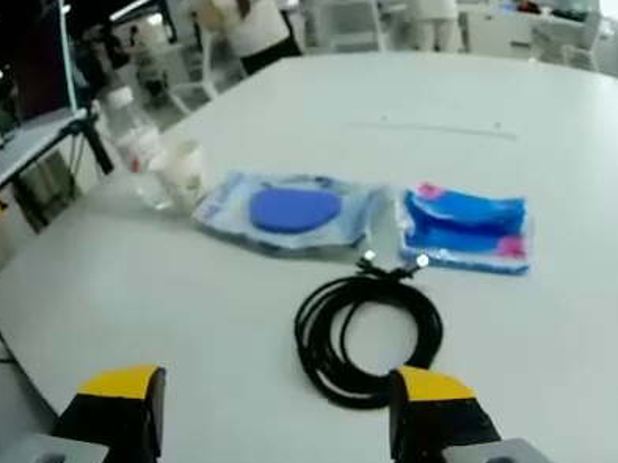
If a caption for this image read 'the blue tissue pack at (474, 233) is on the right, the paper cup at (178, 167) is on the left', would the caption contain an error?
no
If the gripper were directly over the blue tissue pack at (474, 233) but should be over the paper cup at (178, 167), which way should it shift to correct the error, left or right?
left
